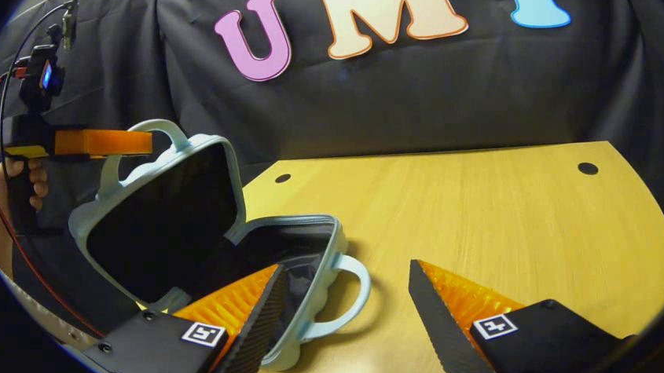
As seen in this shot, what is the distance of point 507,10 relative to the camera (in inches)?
14.02

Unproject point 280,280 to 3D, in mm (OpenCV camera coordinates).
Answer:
(-32, 66, 142)

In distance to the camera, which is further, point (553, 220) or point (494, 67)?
point (494, 67)

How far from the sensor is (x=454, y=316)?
0.09 meters

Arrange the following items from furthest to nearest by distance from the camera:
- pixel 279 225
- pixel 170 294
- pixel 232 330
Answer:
pixel 279 225 > pixel 170 294 > pixel 232 330

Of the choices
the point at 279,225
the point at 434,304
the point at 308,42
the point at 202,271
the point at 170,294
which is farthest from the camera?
the point at 308,42

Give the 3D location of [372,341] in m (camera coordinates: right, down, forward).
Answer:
(0.050, 0.240, 0.277)

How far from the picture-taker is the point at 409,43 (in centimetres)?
50.9

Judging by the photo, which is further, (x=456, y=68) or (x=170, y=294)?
(x=456, y=68)

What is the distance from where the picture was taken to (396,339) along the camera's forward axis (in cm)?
27.0

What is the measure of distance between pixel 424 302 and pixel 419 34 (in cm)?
63.5

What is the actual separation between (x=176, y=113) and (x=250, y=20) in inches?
23.48

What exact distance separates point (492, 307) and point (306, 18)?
76.7 cm

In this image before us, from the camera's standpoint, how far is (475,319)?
0.08 m

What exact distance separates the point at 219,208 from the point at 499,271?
46.7cm

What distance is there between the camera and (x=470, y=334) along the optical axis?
0.07m

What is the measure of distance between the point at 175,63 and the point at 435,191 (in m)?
1.09

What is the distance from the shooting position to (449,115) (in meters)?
0.59

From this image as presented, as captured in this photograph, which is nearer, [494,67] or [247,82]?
[494,67]

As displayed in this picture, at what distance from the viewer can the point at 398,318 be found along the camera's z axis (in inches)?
11.81

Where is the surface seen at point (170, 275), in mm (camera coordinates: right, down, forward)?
(-247, 161, 307)

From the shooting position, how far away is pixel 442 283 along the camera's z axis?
0.376 feet

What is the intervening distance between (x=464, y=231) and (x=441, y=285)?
0.34 m
